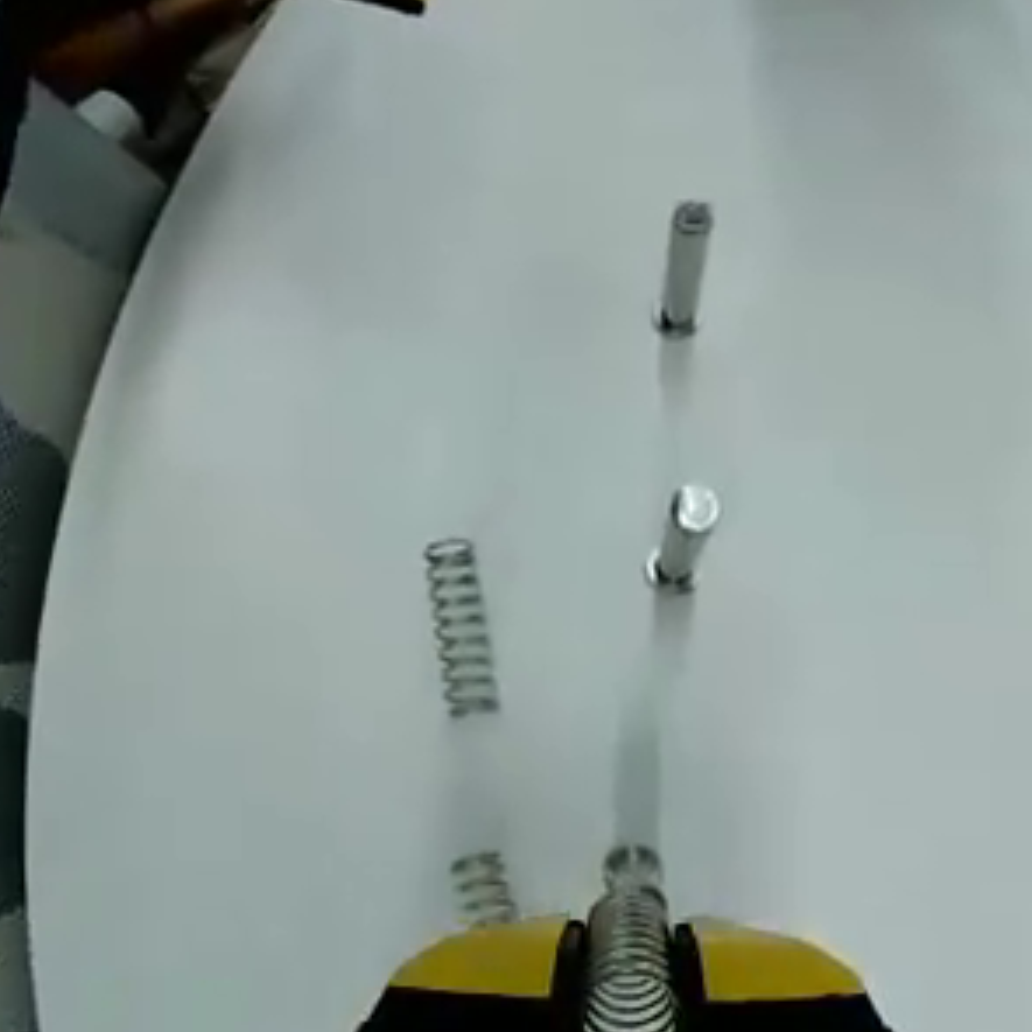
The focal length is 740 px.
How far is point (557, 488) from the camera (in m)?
0.232
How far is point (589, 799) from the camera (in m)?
0.211
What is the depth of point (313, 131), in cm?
27.3
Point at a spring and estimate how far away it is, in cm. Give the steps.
Position in the image: (456, 585)
Opposite edges: (447, 539), (473, 715)
Apparent size = sqrt((473 - 447)**2 + (715 - 539)**2) = 178 px
Real size ~ 5.5 cm
Distance from the camera = focal length * real size / apparent size = 740 * 5.5 / 178 = 22.9 cm
